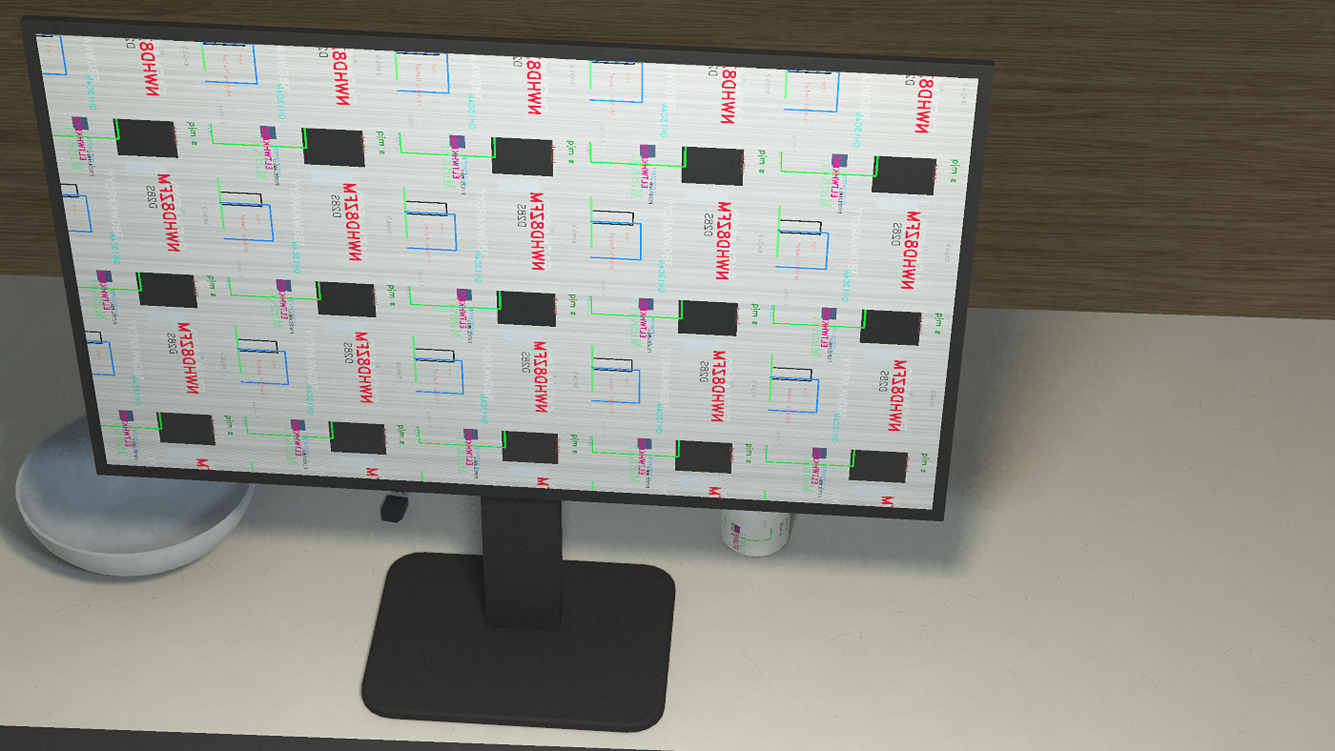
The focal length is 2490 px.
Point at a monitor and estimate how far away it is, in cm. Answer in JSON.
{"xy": [515, 304], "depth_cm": 164.6}
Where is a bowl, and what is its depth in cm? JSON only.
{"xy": [120, 509], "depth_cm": 195.3}
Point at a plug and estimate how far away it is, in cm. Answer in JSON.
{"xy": [395, 506], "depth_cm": 195.4}
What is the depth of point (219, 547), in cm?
192.6
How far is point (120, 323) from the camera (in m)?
1.68
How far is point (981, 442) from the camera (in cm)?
203.7
